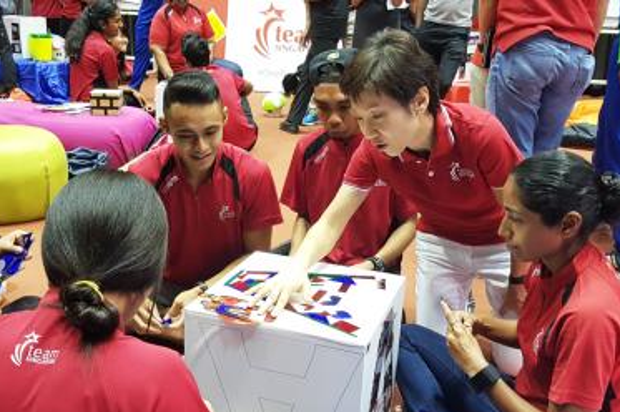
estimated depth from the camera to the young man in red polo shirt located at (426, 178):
3.61 meters
